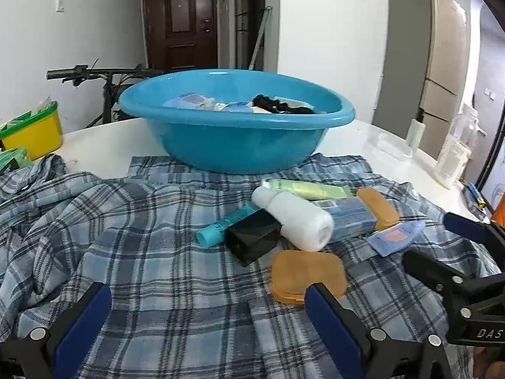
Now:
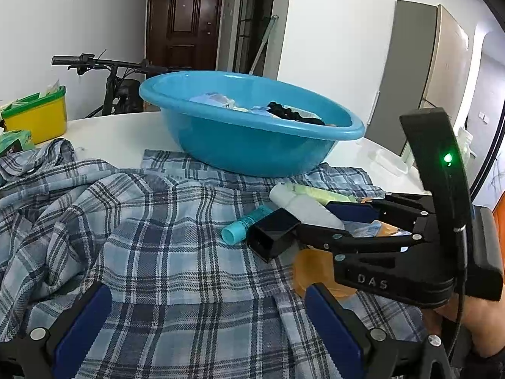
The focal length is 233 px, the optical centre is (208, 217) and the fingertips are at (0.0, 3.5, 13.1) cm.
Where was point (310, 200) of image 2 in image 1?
[292, 198]
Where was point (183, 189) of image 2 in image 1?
[161, 195]
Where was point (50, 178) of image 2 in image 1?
[41, 194]
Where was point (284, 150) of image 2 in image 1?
[265, 145]
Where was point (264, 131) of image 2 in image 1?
[240, 128]
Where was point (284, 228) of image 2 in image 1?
[261, 230]
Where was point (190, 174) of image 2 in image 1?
[173, 178]
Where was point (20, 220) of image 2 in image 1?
[12, 236]
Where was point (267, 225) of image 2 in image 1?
[243, 228]
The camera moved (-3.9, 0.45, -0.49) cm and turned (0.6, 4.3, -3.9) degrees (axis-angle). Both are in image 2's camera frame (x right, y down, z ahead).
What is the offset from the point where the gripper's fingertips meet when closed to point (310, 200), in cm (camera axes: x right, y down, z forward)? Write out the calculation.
Match in image 1: (292, 198)
Lens distortion: too large to triangulate
Estimated depth ≈ 20.9 cm
Right of the camera ≈ 9.9 cm
Down from the camera ≈ -1.6 cm
From the fingertips = (right, down, depth) - fingertips = (9.9, -1.6, 20.9) - (0.0, 3.5, 13.1) = (9.9, -5.1, 7.8) cm
Is that point where the fingertips would close? no
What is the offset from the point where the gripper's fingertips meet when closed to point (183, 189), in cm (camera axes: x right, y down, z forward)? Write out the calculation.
Match in image 1: (161, 195)
Lens distortion: small
Without the rotation = (161, 195) rotated by (-0.6, -4.3, 3.9) degrees = (144, 193)
Disparity in x = 144 - 183 = -39 px
Pixels from centre = 144 - 208 = -64 px
Depth = (focal length * move right - pixels from centre * move ahead) / disparity = (233 * (-3.9) - (-64) * (-0.49)) / (-39) = (-908.7 - 31.36) / (-39) = -940.06 / (-39) = 24.1 cm
Right of the camera = (x - centre x) * depth / focal length = (183 - 208) * 24.1 / 233 = -2.6 cm
Down from the camera = (y - centre y) * depth / focal length = (189 - 217) * 24.1 / 233 = -2.9 cm
From the fingertips = (right, down, depth) - fingertips = (-2.6, -2.9, 24.1) - (0.0, 3.5, 13.1) = (-2.6, -6.4, 11.0) cm
Is that point where the fingertips would close? no
